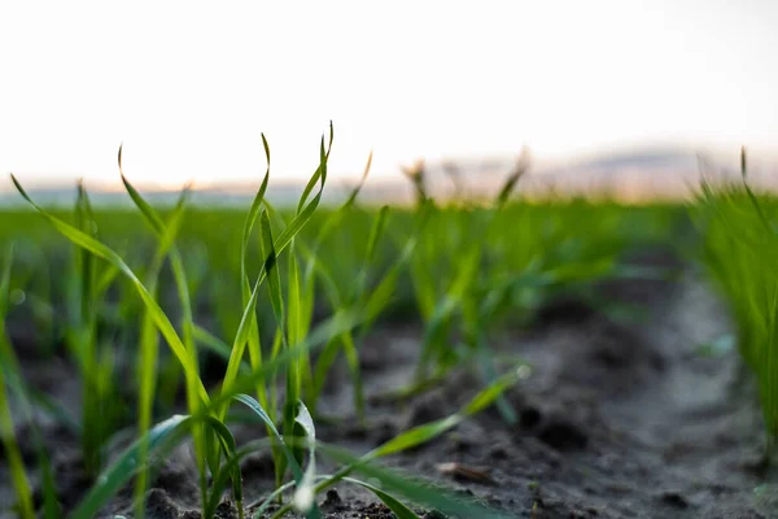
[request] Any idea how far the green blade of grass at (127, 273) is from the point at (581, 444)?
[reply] 23.8 cm.
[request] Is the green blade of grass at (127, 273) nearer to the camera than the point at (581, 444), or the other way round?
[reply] The green blade of grass at (127, 273).
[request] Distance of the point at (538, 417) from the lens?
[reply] 48.6 cm.
